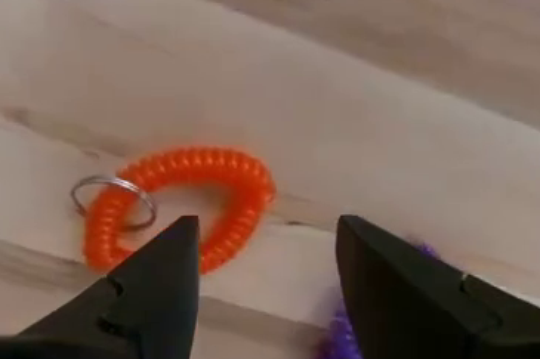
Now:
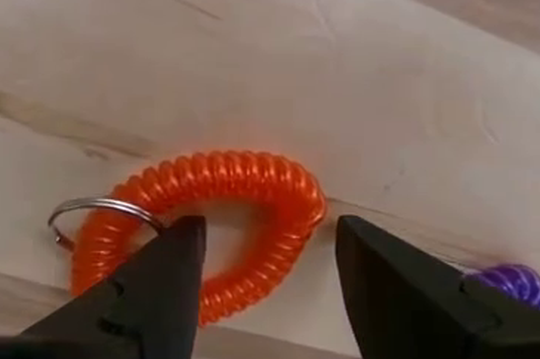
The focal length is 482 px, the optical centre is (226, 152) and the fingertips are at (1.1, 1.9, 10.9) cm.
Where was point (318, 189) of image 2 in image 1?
[269, 176]
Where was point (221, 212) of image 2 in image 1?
[190, 194]
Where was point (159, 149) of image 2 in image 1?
[139, 149]
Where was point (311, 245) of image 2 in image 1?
[264, 220]
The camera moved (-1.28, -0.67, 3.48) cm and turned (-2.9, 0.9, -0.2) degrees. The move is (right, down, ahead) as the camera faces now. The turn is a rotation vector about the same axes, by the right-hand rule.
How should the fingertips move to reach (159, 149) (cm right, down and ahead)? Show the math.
In image 1: (139, 149)
Lens distortion: small
Without the rotation = (139, 149) rotated by (2.9, -0.9, 0.2) degrees = (131, 124)
Parallax in x = 131 - 159 = -28 px
Pixels from centre = 131 - 226 = -95 px
Depth = (focal length * move right - pixels from centre * move ahead) / parallax = (482 * (-1.28) - (-95) * 3.48) / (-28) = (-616.96 - (-330.6)) / (-28) = -286.36 / (-28) = 10.2 cm
Right of the camera = (x - centre x) * depth / focal length = (159 - 226) * 10.2 / 482 = -1.4 cm
Down from the camera = (y - centre y) * depth / focal length = (149 - 152) * 10.2 / 482 = -0.1 cm
Offset = (right, down, depth) - fingertips = (-1.4, -0.1, 10.2) - (1.1, 1.9, 10.9) = (-2.5, -2.0, -0.7) cm
Is that point where the fingertips would close? no
